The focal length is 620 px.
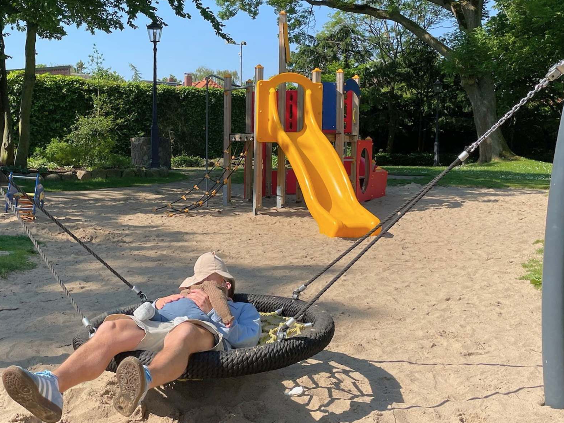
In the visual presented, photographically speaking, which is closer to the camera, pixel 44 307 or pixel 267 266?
pixel 44 307

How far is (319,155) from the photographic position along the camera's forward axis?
9243 mm

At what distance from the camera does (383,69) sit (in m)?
29.1

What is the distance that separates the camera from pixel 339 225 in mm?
7951

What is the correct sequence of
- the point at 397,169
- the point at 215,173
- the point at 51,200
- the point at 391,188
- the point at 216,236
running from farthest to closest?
1. the point at 397,169
2. the point at 215,173
3. the point at 391,188
4. the point at 51,200
5. the point at 216,236

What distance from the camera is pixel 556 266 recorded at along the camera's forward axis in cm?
326

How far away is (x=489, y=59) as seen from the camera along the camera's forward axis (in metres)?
23.2

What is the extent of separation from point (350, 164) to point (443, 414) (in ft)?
27.1

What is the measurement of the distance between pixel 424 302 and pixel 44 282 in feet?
11.1

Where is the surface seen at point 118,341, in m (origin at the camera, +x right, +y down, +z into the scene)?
(-0.77, 0.61, 2.86)

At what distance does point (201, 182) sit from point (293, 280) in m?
8.45

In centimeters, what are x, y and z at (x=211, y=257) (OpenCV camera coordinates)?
(-42, 27, 364)

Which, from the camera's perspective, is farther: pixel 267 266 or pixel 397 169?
pixel 397 169

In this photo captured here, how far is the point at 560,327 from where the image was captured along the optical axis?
10.8ft

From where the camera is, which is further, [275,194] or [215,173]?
[215,173]

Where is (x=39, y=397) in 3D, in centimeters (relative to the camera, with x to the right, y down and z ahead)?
(-99, 76, 248)

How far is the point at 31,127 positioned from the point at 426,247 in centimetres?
1627

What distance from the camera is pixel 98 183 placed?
13.6m

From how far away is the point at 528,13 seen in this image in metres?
23.4

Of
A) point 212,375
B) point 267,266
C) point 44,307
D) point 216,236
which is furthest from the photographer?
point 216,236

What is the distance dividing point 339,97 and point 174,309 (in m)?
7.70

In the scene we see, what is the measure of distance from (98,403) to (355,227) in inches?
202

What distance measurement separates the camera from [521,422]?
312 cm
